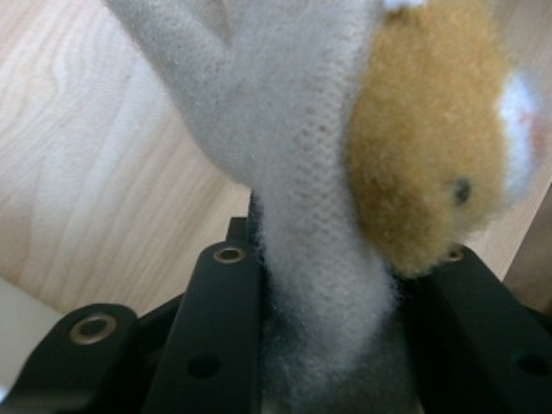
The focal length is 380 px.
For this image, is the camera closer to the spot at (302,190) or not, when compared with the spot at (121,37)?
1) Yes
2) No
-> 1
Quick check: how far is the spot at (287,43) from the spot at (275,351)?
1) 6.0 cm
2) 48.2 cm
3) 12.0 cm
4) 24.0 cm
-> 1
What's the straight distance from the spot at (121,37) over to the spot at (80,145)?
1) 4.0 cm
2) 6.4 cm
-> 2
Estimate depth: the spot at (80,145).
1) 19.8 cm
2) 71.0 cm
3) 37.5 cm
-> 1
